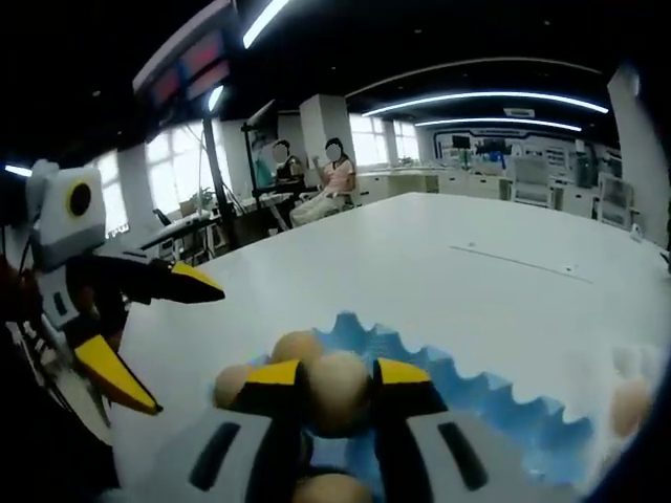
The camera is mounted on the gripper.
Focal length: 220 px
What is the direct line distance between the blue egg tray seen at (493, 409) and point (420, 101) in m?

5.52 m.

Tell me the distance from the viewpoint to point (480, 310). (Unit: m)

0.20 m.

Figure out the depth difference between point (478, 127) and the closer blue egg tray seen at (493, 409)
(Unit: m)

4.57 m.

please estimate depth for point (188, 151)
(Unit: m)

3.04 m.

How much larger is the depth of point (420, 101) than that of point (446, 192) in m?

1.53 m.

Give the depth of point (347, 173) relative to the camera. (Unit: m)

2.19 m.

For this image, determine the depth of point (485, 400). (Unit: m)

0.09 m.

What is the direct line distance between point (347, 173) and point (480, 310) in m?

2.20 m.

